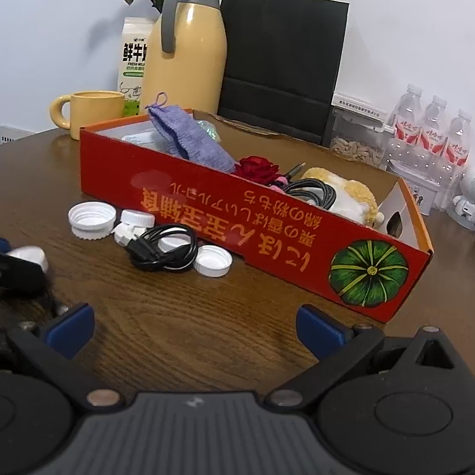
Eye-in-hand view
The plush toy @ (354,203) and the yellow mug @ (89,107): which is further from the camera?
the yellow mug
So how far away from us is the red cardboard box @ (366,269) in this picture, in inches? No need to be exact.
8 in
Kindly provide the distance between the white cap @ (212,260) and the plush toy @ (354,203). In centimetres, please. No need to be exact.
15 cm
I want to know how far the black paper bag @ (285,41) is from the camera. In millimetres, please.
478 mm
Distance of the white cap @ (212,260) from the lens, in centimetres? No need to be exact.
24 cm
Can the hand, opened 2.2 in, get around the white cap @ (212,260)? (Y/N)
Y
